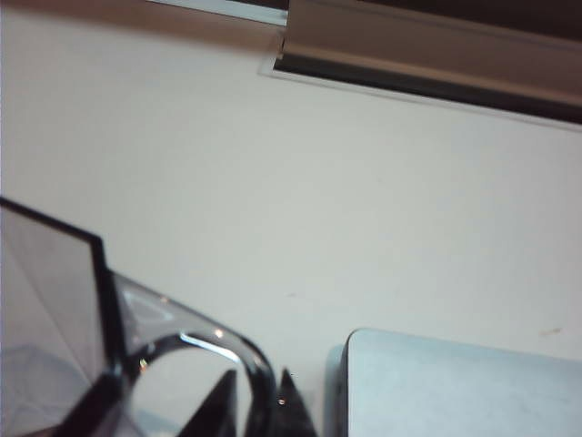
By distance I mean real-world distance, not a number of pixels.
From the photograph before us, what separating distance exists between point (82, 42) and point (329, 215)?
31.5cm

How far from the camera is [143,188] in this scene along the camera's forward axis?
253mm

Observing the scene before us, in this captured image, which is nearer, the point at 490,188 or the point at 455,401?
the point at 455,401

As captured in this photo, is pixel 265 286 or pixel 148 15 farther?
pixel 148 15

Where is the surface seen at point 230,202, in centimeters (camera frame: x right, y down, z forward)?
(-4.2, -1.1, 25.6)

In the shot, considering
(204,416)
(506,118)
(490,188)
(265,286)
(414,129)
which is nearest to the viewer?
(204,416)

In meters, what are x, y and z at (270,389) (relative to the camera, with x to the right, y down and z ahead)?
(-0.012, 0.070, 0.171)

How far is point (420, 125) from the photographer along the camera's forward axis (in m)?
0.372

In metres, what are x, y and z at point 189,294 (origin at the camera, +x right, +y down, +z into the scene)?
(-0.053, 0.036, 0.200)

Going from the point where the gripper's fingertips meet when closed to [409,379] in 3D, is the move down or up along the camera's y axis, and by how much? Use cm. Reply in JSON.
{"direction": "down", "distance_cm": 2.3}

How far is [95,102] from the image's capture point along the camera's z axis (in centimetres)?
32.0

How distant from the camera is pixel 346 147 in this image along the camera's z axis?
32.5 cm

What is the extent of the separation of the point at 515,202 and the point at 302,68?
0.248 metres

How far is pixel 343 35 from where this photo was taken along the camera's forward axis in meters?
0.467

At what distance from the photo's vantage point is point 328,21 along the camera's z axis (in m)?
0.461

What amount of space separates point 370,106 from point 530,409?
0.292 meters

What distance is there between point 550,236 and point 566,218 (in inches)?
1.25

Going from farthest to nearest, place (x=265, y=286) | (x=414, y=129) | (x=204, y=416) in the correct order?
1. (x=414, y=129)
2. (x=265, y=286)
3. (x=204, y=416)

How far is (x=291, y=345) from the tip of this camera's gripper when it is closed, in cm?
9.5

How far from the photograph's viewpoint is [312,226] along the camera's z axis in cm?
25.0

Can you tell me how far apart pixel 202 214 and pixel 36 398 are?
0.391ft

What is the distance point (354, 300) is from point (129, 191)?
0.148 meters

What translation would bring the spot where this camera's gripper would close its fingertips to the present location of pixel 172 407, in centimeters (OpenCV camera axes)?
(-3.9, 3.3, 6.3)

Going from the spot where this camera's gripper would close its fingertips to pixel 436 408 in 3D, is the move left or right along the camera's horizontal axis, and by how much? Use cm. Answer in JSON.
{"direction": "right", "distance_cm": 5.9}

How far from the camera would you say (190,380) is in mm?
165

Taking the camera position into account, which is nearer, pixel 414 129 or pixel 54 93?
pixel 54 93

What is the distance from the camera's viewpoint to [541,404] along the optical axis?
15.7cm
